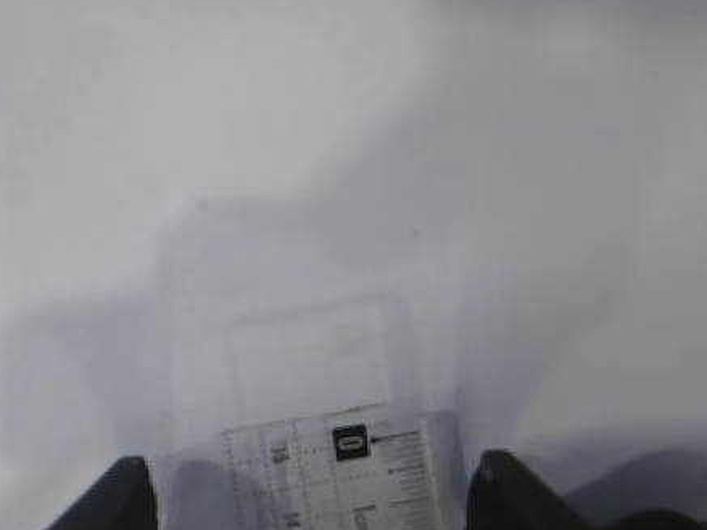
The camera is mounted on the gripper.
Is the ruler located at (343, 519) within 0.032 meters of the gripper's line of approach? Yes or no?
Yes
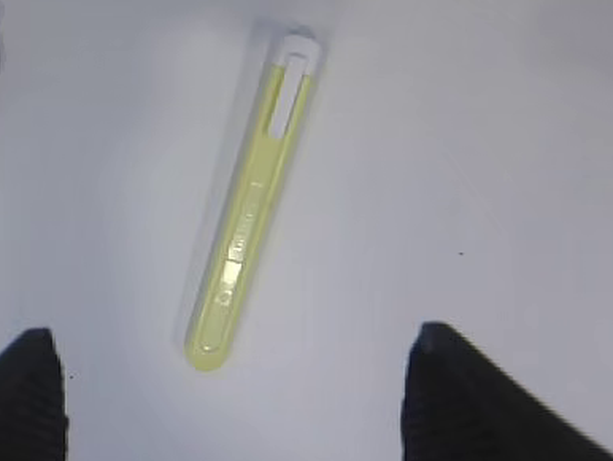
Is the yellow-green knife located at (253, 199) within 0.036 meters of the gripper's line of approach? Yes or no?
No
